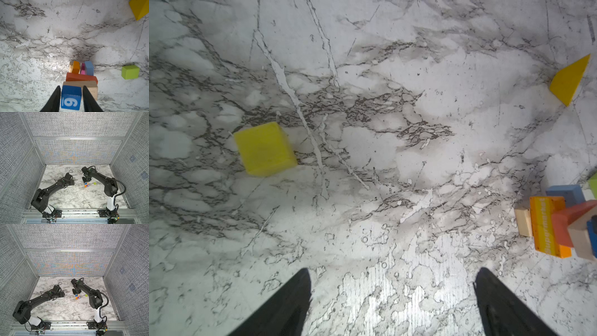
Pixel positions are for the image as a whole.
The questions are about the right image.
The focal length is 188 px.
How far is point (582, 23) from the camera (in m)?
0.297
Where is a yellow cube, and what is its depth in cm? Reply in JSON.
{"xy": [264, 148], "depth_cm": 13.9}
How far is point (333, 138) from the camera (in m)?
0.182
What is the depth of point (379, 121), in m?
0.196
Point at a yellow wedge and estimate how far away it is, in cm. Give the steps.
Location: (569, 80)
Opposite edges: (558, 71), (580, 81)
Size in pixels = sqrt((580 - 558)^2 + (81 - 71)^2) = 24 px
Physical size ≈ 3.3 cm
Depth = focal length * physical size / size in pixels = 188 * 3.3 / 24 = 25.8 cm
